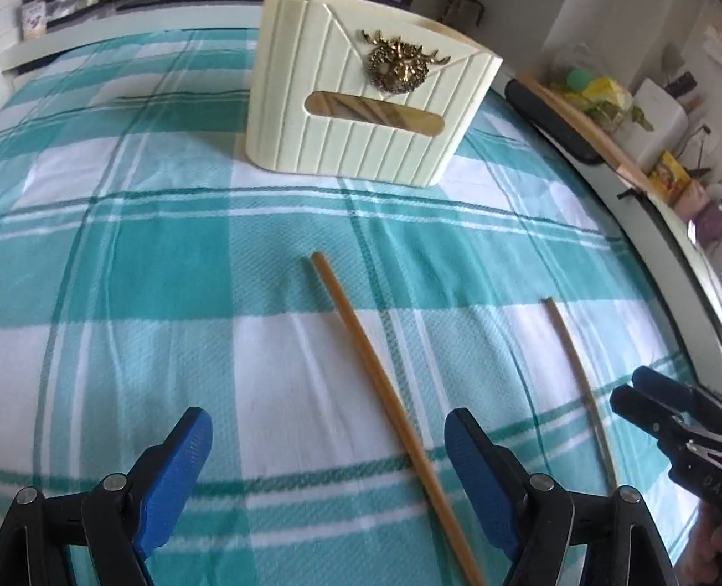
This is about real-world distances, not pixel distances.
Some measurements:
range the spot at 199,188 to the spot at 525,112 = 596 mm
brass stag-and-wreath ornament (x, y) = 398,62
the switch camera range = Can't see any switch
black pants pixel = Black pants not found
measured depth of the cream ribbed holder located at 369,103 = 195 mm
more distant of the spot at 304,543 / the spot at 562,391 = The spot at 562,391
